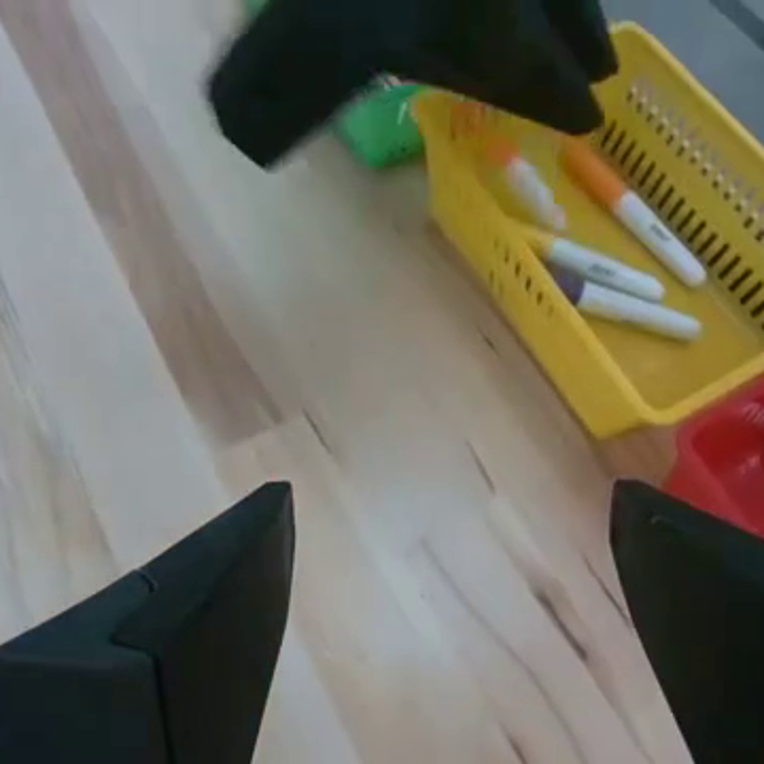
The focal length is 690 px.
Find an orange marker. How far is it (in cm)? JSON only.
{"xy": [584, 162], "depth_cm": 31.6}
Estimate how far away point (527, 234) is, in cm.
29.6
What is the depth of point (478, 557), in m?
0.24
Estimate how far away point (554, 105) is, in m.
0.22
